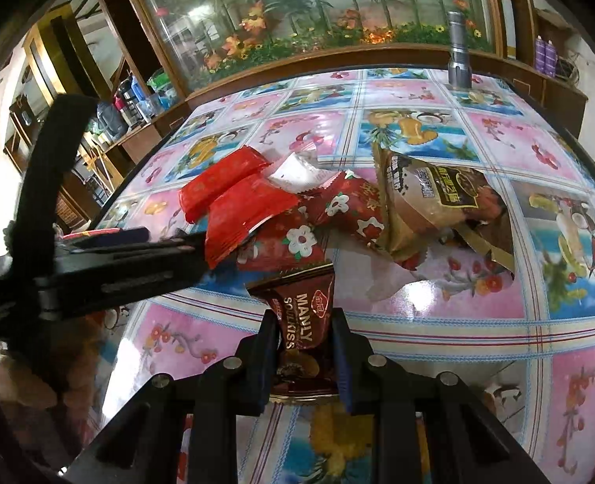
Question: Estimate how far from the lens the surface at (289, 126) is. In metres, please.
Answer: Roughly 0.297 m

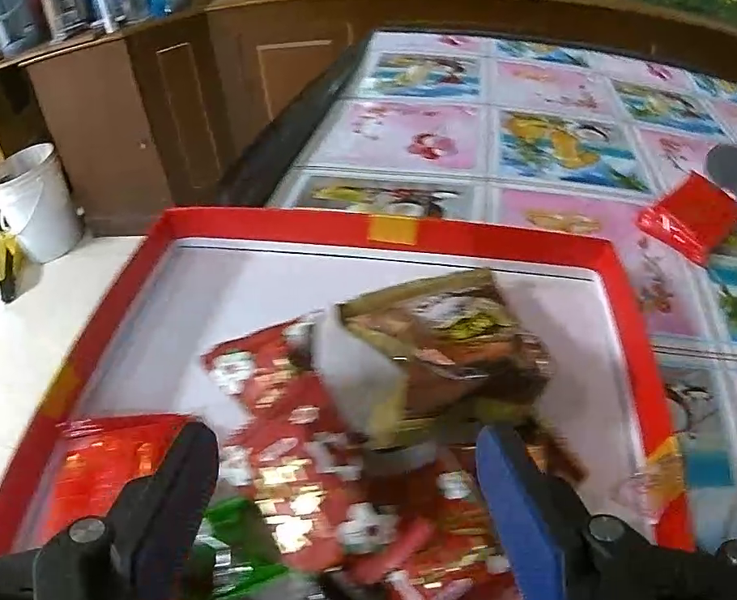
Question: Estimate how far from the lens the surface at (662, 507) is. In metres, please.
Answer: Roughly 0.154 m

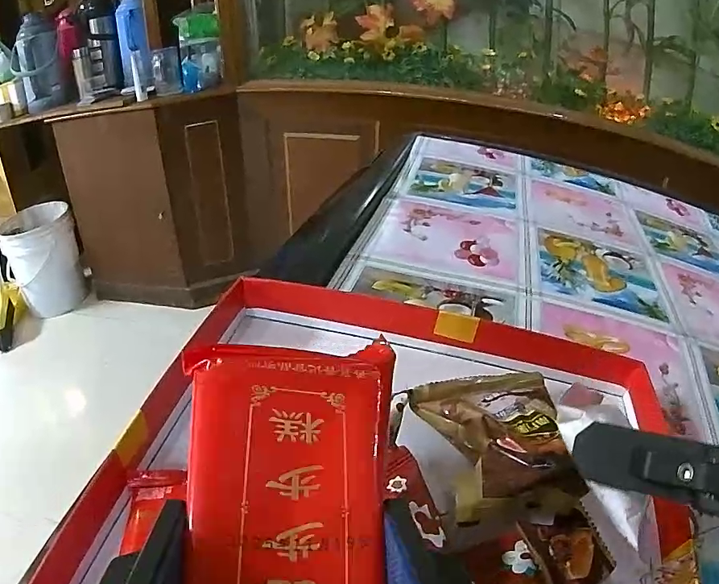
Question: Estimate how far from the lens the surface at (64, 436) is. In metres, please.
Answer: Roughly 1.146 m

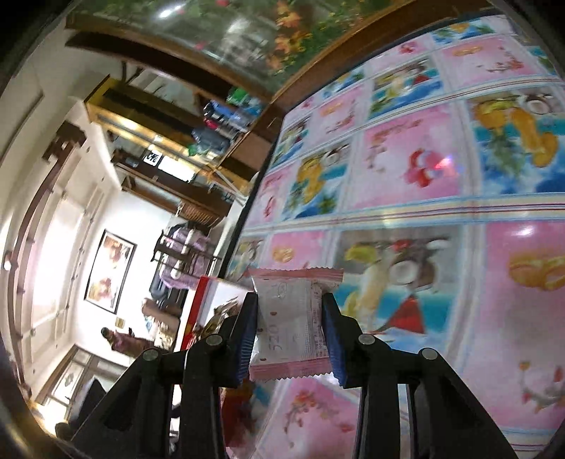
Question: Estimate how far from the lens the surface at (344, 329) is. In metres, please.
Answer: Roughly 0.084 m

